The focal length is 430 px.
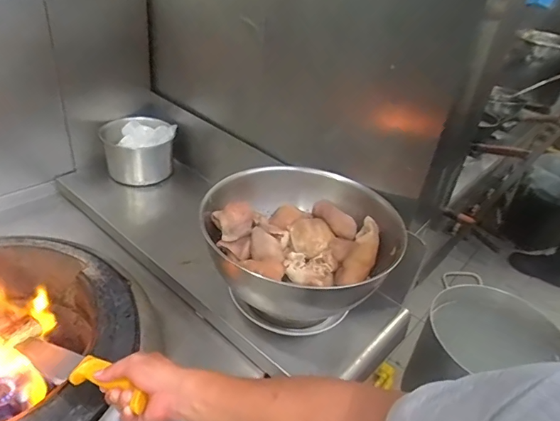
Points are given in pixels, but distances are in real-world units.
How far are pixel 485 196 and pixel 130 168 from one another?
1216 millimetres

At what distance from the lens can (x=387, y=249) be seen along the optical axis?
0.833 metres

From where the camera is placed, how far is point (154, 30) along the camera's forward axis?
1.181 m

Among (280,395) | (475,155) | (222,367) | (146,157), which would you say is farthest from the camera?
(475,155)

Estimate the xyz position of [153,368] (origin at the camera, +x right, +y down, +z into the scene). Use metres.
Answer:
(-0.159, 0.199, 0.535)

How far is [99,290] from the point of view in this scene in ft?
2.488

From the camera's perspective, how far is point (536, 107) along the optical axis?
5.992ft

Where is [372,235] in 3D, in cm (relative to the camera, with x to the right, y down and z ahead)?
(18.0, 4.8, 82.6)

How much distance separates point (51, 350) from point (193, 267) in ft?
1.163

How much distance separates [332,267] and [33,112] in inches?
35.65

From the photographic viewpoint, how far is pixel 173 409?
0.517 m

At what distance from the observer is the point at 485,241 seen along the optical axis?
7.144ft

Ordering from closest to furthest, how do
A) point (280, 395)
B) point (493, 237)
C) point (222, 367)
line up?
point (280, 395)
point (222, 367)
point (493, 237)

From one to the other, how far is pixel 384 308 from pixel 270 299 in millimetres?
340

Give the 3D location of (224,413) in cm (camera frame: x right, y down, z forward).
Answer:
(-6.4, 23.5, 49.4)

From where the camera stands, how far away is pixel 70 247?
33.14 inches

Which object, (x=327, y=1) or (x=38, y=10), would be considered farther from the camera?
(x=38, y=10)

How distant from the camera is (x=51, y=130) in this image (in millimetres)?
1164

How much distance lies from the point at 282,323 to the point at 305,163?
445 millimetres

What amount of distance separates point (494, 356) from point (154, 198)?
0.992 meters

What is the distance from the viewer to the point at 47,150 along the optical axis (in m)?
1.190

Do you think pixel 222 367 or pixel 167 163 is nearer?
pixel 222 367

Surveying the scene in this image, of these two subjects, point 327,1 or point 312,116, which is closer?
point 327,1
